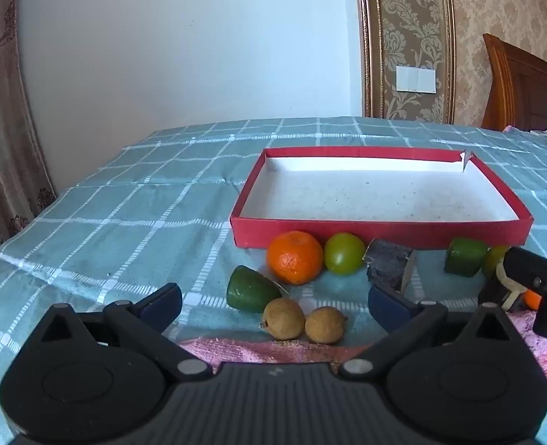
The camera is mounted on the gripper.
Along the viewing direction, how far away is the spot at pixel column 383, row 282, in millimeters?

roughly 195 mm

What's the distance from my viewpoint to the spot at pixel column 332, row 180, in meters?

roughly 0.362 m

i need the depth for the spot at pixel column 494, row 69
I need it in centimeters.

roughly 76.4 cm

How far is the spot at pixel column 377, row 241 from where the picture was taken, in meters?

roughly 0.204 m

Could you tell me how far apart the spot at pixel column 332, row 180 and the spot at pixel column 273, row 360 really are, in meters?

roughly 0.265 m

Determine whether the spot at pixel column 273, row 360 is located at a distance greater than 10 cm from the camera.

yep

